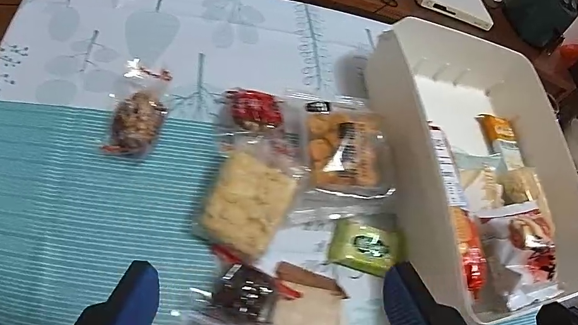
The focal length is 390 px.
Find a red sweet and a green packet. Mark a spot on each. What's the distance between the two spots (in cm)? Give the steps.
Red sweet: at (252, 110), depth ≈ 33.7 cm
Green packet: at (363, 243), depth ≈ 32.8 cm
Offset across the image ≈ 15.1 cm
Depth offset = 33.7 - 32.8 = 0.9 cm
Total distance = sqrt(offset across the image^2 + depth offset^2) = sqrt(15.1^2 + 0.9^2) = 15.1 cm
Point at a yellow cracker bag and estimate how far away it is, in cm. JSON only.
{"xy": [246, 202], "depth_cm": 30.0}
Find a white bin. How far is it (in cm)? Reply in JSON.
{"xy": [395, 120], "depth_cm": 35.7}
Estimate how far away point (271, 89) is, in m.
0.394
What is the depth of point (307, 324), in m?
0.288
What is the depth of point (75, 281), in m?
0.268
